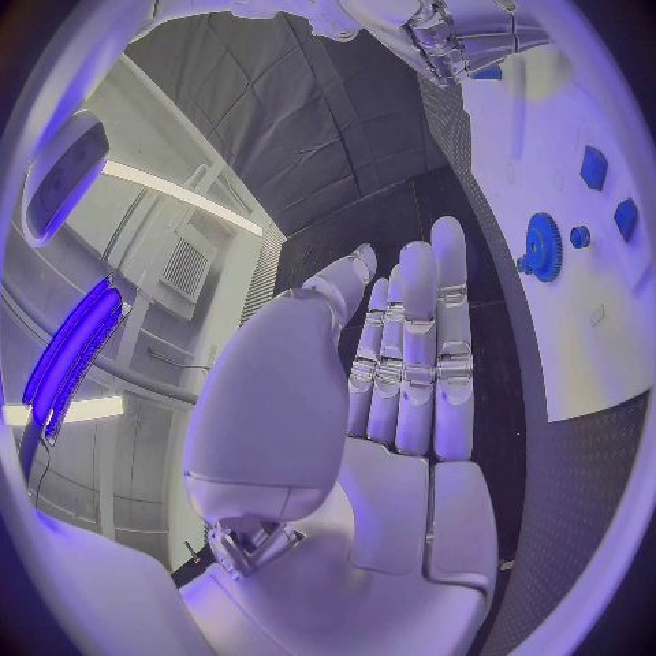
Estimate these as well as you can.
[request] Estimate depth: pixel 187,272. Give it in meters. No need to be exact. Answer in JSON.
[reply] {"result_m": 1.55}
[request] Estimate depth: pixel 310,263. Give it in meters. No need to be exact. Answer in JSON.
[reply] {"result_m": 1.08}
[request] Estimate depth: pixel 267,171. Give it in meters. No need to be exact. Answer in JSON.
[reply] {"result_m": 0.96}
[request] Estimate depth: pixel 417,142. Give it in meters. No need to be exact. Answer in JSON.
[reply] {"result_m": 0.74}
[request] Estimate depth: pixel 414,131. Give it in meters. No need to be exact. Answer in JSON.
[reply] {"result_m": 0.70}
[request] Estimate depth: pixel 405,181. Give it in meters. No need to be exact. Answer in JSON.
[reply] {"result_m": 0.91}
